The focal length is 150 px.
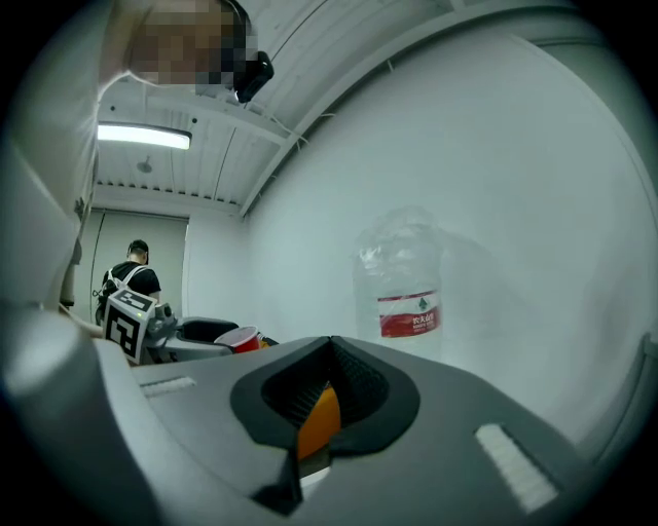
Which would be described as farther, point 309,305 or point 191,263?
point 191,263

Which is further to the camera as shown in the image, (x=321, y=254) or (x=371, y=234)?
(x=321, y=254)

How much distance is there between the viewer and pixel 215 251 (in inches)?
92.51

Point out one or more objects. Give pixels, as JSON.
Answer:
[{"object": "clear water bottle", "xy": [410, 297]}]

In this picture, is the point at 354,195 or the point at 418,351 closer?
the point at 418,351

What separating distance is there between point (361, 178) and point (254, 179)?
196.6 centimetres

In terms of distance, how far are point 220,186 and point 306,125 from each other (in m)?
1.805

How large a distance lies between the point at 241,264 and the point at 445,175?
9.802ft

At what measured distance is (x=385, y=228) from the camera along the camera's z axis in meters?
0.397

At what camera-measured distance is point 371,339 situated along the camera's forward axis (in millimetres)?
373

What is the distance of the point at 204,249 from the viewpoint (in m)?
2.234

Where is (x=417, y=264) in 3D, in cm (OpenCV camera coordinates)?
(21.3, 0.9, 35.3)

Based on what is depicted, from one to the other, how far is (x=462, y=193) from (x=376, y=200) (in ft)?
1.366

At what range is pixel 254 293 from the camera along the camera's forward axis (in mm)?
2183

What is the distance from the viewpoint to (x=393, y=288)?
0.351 m

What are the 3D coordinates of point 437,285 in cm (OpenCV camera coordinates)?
(28.5, 6.5, 36.8)

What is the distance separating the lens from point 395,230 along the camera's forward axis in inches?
15.12

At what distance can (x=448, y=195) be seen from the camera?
525 millimetres
